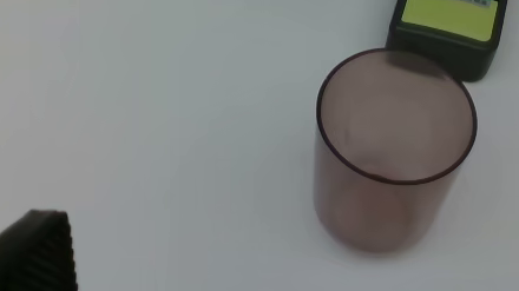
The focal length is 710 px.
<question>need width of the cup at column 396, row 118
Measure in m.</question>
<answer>about 0.063 metres</answer>
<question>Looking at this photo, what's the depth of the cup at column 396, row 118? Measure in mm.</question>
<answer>about 360 millimetres</answer>
